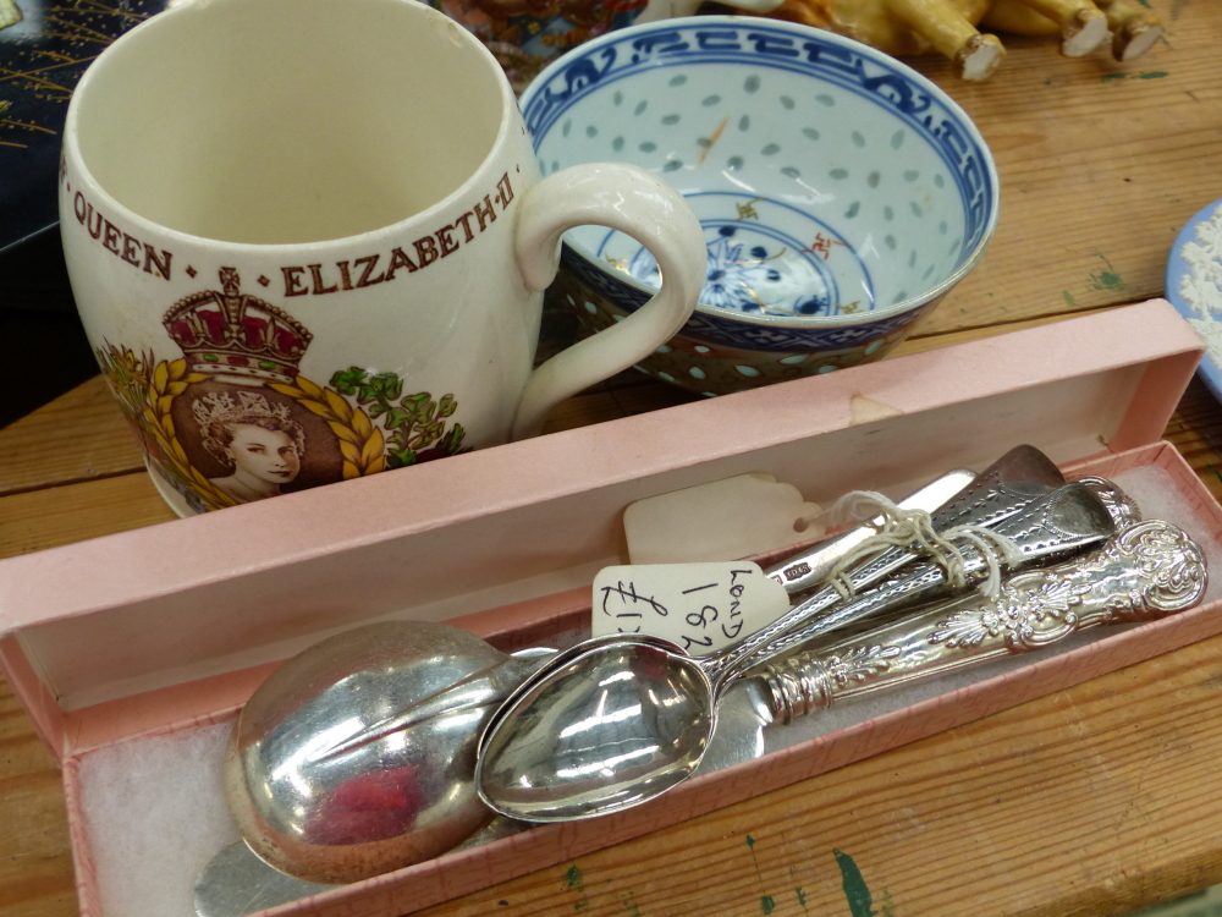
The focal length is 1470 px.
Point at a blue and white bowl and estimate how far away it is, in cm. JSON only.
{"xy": [770, 188], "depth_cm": 35.1}
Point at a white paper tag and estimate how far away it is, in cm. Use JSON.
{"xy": [687, 603], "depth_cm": 25.6}
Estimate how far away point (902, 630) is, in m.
0.257
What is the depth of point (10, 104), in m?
0.286
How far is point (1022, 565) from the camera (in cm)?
26.8
